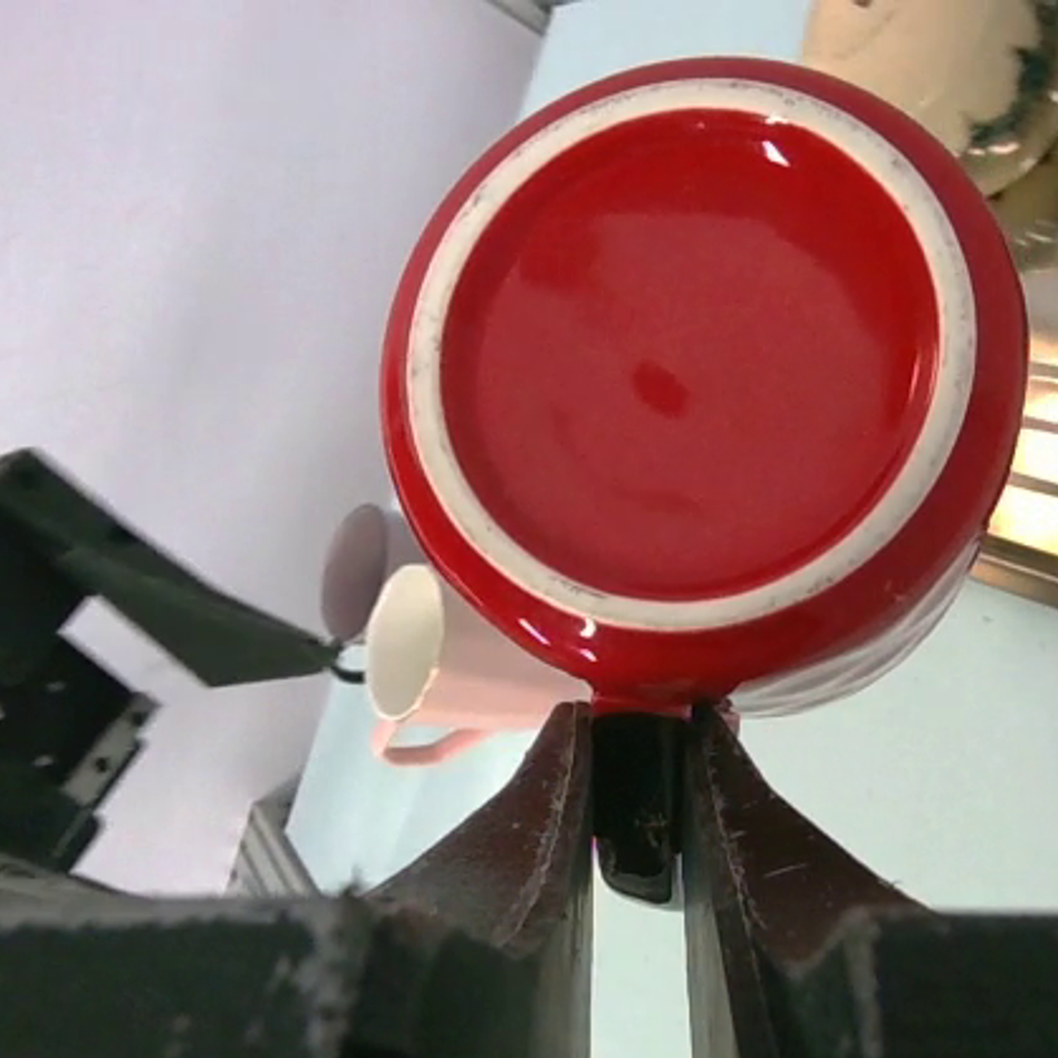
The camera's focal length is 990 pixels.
The red mug width in meters? Round it. Use a full sentence.
The span of the red mug from edge to edge is 0.08 m.
